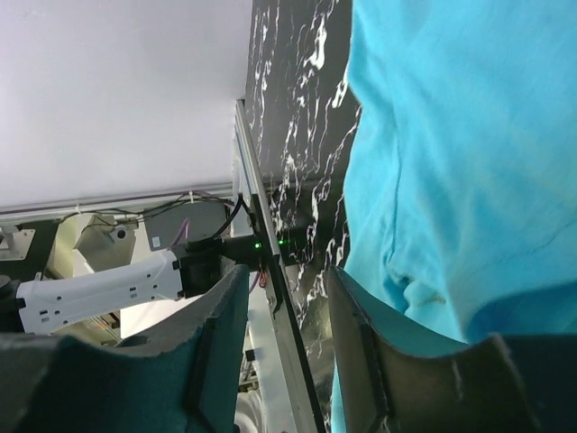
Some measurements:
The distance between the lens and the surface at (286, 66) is 0.37 m.
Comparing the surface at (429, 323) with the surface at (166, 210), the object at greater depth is the surface at (166, 210).
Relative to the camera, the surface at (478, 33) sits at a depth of 0.12 m.
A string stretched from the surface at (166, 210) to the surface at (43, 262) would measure 0.33 m.
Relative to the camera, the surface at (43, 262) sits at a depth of 0.87 m.
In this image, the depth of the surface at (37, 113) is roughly 0.61 m.
